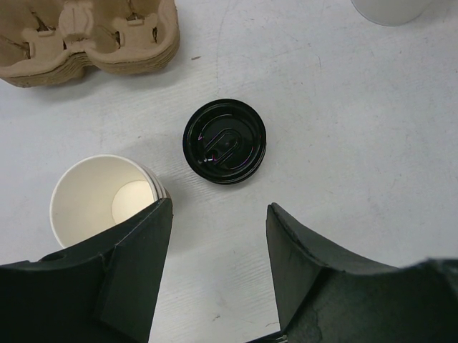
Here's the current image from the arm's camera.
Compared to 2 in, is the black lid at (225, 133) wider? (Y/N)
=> Y
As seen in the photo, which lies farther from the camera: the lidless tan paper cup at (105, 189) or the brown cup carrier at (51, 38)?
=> the brown cup carrier
